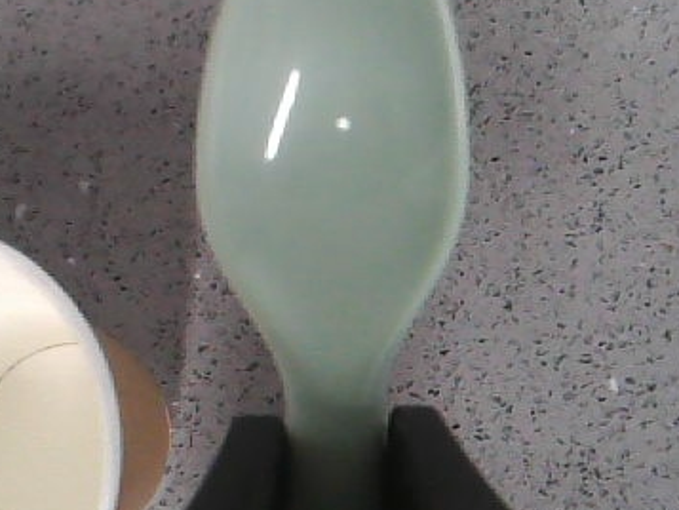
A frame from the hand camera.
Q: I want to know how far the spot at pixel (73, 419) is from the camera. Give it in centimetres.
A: approximately 28.4 centimetres
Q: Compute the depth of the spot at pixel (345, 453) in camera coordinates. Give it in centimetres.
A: approximately 11.3 centimetres
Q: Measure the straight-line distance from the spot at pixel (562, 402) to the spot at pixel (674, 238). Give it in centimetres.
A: approximately 6.2 centimetres
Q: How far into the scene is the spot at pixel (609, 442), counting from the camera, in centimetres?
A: approximately 28.6 centimetres
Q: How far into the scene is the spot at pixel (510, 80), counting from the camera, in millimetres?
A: approximately 305 millimetres
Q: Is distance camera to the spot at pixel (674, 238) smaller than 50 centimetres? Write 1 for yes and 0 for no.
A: 1
